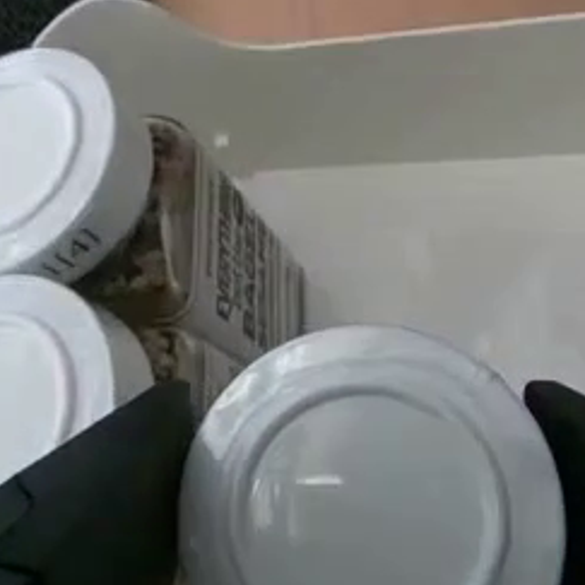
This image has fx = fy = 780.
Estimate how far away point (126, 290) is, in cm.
13.5
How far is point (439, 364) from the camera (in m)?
0.086
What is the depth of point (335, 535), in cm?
8.2
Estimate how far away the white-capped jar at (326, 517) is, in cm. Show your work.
Physical span ~ 4.2 cm
Endpoints: (179, 517), (564, 517)
Apparent span = 564 - 179 = 385 px
Depth = focal length * physical span / apparent span = 780 * 4.2 / 385 = 8.5 cm
